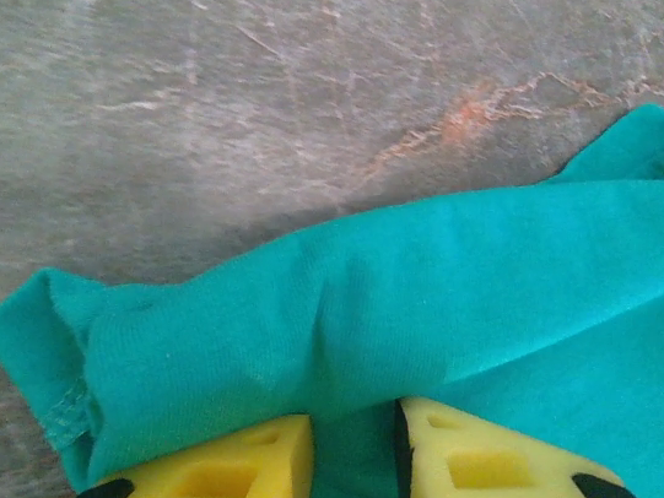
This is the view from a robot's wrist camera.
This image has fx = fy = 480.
I want the one farther from the camera, point (127, 339) or point (572, 243). Answer in JSON. Answer: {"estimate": "point (572, 243)"}
How far back from the lens is point (424, 218) (metres)? Answer in JSON. Answer: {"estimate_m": 0.092}
Camera-to-point (351, 140) range (metres)? Answer in JSON. Answer: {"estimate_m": 0.103}
How far back from the lens is point (549, 482) (metres)? Answer in JSON. Answer: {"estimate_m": 0.061}
Checking: how far is point (114, 97) from my camera right now (metres)? Answer in JSON. Answer: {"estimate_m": 0.084}
